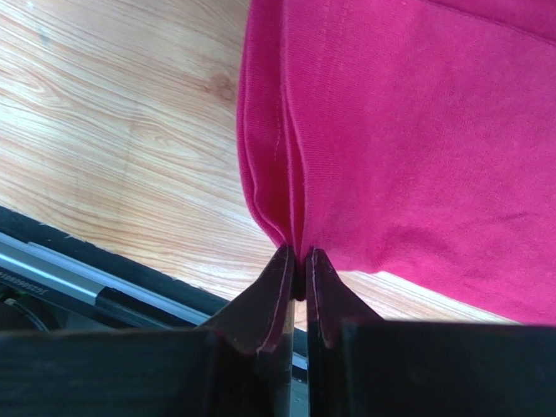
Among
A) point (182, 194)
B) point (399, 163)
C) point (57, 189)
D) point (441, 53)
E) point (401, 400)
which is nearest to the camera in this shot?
point (401, 400)

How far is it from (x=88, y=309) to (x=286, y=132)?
0.188 meters

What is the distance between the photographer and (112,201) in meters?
0.224

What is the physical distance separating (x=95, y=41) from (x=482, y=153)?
0.567 ft

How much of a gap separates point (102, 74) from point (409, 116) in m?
0.139

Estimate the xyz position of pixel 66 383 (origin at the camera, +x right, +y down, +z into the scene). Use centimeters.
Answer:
(-1.7, 1.4, 3.2)

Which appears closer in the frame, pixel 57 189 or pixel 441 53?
pixel 441 53

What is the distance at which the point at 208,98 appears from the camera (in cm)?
18.2

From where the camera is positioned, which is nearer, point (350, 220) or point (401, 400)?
point (401, 400)

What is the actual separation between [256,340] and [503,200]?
0.137 metres

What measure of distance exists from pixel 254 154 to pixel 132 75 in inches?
2.87

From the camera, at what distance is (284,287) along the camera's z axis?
10.3 centimetres

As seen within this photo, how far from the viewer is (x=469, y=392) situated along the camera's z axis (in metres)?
0.030

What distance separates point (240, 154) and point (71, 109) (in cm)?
9.8

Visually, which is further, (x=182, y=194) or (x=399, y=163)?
(x=182, y=194)

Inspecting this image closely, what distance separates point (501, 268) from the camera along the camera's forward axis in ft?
0.570

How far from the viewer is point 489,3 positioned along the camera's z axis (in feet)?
0.443

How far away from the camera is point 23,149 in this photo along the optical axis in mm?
223

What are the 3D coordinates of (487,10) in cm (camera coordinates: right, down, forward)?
(7.3, -6.9, 13.6)

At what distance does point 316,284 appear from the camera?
10.4 cm

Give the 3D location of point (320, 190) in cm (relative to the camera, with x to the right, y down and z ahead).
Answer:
(1.8, -0.8, 17.3)

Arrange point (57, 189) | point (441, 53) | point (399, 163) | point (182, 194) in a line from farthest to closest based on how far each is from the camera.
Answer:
point (57, 189), point (182, 194), point (399, 163), point (441, 53)

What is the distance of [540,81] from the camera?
139 millimetres
